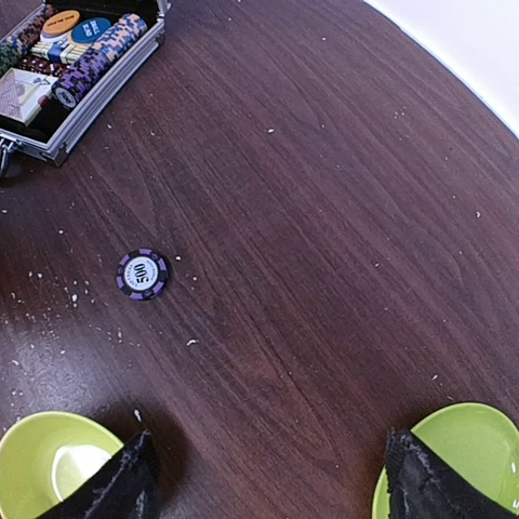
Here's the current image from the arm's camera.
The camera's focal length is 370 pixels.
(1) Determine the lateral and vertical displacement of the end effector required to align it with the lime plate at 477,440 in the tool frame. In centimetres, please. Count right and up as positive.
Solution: [17.3, -15.2]
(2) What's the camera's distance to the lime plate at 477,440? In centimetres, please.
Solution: 24.6
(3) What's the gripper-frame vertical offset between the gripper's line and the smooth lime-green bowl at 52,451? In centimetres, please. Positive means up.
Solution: -12.4
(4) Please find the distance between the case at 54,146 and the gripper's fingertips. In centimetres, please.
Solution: 30.9
